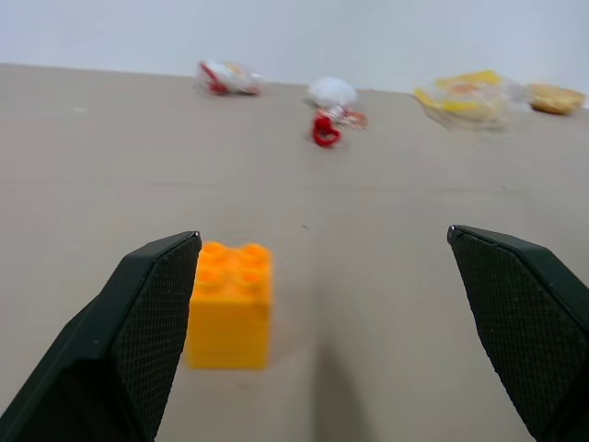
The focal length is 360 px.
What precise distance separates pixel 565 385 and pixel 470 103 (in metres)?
0.499

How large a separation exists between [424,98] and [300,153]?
0.327 meters

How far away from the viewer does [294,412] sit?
0.127 m

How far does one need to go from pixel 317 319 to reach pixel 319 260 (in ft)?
0.143

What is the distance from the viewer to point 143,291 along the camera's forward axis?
0.216 ft

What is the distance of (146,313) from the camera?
0.218 ft

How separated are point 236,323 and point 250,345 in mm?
11

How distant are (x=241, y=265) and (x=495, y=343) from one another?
9.2 centimetres

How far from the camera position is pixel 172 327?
77 mm

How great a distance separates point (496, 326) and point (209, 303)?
0.299 feet

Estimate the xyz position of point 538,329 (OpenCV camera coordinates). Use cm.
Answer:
(4.5, 2.0, 6.6)

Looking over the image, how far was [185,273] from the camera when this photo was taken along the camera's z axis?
89 mm

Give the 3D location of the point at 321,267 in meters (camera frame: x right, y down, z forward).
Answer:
(0.014, 0.025, 0.198)

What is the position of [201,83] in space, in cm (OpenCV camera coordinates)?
(-13.8, -20.2, 52.9)

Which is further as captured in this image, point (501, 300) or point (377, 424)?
point (377, 424)

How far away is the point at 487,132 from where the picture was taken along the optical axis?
0.485 meters

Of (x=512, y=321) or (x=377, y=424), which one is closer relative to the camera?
(x=512, y=321)

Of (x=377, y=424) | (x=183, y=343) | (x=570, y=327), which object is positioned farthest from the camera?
(x=377, y=424)

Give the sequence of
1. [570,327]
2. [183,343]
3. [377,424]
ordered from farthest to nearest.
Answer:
[377,424]
[183,343]
[570,327]

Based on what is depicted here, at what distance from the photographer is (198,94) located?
0.498 meters

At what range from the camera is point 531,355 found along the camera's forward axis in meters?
0.068

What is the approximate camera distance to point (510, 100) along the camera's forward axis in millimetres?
497
